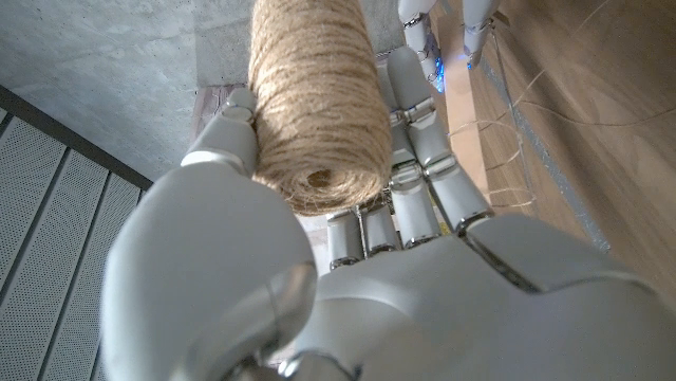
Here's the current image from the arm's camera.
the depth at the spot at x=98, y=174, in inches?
Around 47.0in
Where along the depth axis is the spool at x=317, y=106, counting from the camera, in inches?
Around 3.3in
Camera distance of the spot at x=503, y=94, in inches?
Around 16.8in
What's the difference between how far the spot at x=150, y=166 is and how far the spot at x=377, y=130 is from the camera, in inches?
Around 50.9in
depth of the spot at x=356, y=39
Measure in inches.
Around 3.7in
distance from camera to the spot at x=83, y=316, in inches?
Around 39.7in
